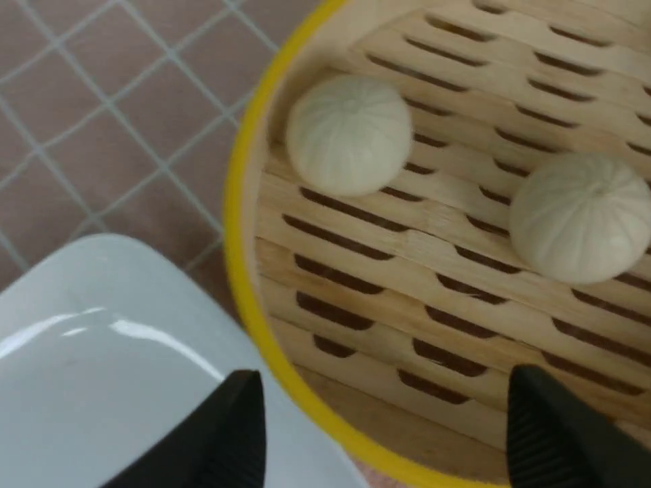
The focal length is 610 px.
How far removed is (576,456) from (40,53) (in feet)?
1.160

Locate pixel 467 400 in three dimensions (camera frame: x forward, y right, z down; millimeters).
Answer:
(245, 57, 63)

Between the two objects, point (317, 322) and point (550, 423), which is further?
point (317, 322)

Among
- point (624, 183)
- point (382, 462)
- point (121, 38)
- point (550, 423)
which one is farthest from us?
point (121, 38)

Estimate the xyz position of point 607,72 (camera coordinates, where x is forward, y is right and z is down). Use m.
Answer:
(0.282, 0.131, -0.080)

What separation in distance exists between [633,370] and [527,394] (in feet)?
0.539

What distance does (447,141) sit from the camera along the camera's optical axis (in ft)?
0.933

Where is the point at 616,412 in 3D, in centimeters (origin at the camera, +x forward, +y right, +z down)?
(22.8, 11.1, 6.4)

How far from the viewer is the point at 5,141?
1.097 feet

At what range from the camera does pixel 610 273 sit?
234 millimetres

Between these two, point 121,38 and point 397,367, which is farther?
point 121,38

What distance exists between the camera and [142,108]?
0.331 meters

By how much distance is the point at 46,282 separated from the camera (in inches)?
11.58

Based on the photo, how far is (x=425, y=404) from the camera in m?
0.244

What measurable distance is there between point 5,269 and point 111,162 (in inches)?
2.87

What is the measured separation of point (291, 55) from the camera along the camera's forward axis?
0.856 feet

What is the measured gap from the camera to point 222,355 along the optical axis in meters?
0.282

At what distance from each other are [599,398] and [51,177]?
279 mm

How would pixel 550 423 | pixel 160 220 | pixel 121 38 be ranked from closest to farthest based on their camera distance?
pixel 550 423, pixel 160 220, pixel 121 38

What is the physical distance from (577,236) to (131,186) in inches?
8.43

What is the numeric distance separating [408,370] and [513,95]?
0.137 meters

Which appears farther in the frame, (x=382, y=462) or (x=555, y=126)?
(x=555, y=126)

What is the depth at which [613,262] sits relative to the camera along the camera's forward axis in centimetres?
23.0
